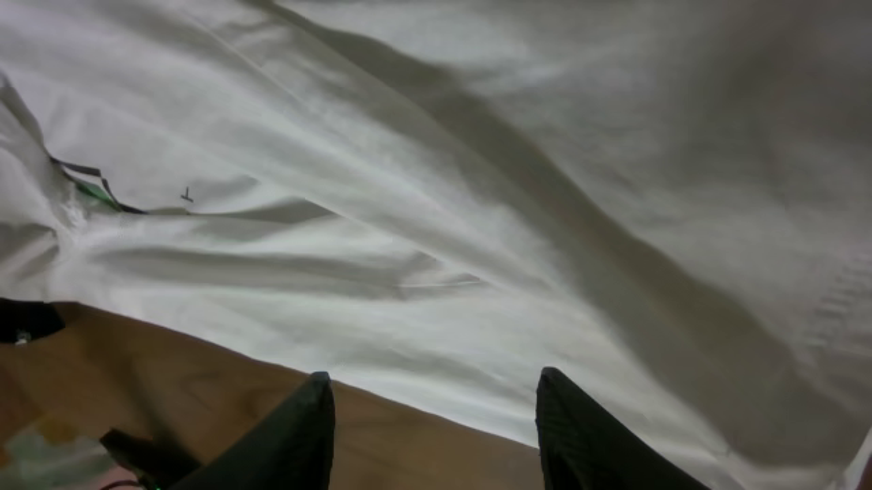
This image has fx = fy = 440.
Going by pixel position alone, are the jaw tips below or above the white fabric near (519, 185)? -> below
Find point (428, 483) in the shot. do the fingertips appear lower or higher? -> higher
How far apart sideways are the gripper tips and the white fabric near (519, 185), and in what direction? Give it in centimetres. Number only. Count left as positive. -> -3.1
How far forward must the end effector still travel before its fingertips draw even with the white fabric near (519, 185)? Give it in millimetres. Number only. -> 82
